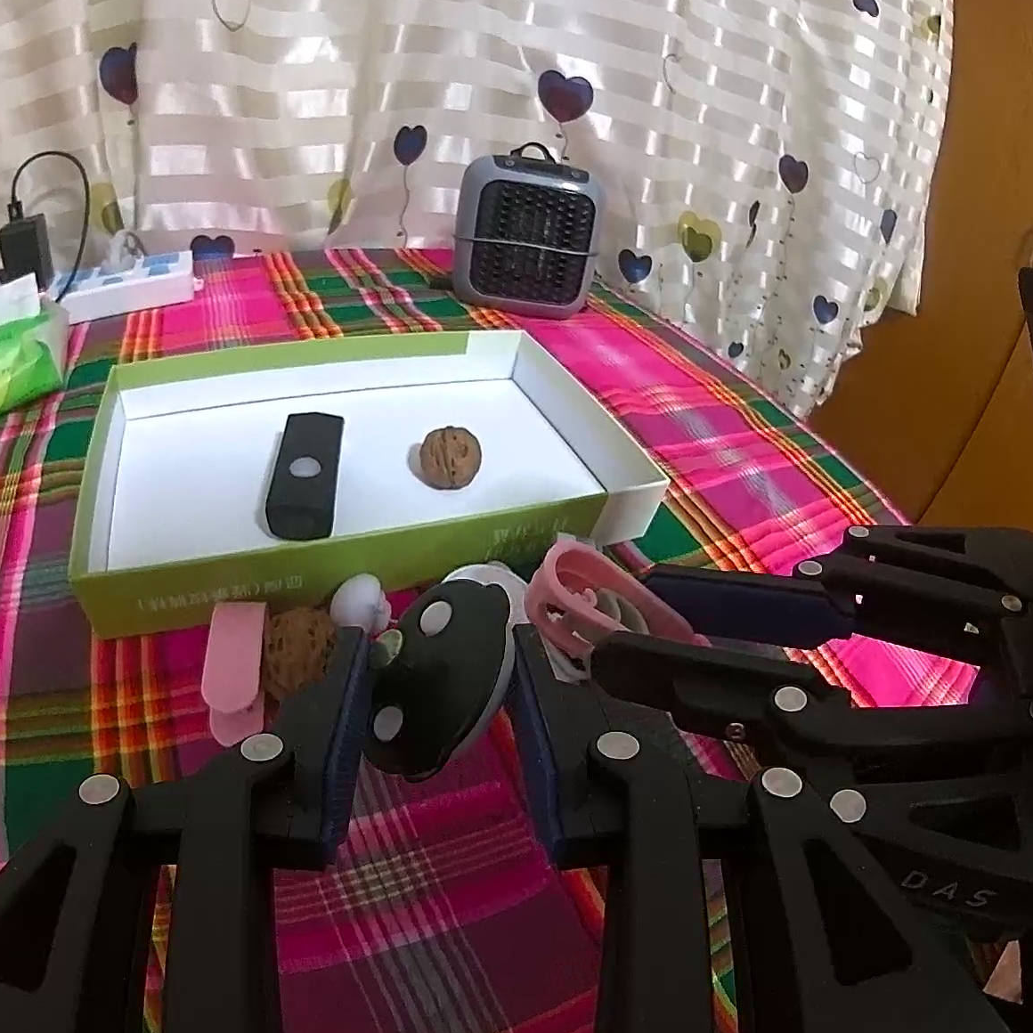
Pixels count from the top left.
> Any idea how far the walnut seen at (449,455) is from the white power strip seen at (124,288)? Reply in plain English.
Straight-line distance, the walnut seen at (449,455) to the white power strip seen at (124,288): 12.9 in.
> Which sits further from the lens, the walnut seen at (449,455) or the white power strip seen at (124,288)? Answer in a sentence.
Between the walnut seen at (449,455) and the white power strip seen at (124,288), the one that lies farther from the camera is the white power strip.
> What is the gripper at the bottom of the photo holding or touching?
A black rounded object with pale spots.
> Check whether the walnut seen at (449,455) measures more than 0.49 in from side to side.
yes
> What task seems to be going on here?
Small objects seem to be getting sorted or moved between the tablecloth and a shallow box using grippers.
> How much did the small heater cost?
Can't tell its price from a photo.
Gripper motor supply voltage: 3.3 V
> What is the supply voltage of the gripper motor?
The gripper motor supply voltage is 3.3 V.
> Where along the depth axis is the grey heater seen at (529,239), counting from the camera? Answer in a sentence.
From the viewpoint of this photo, the grey heater seen at (529,239) is 15.7 in away.
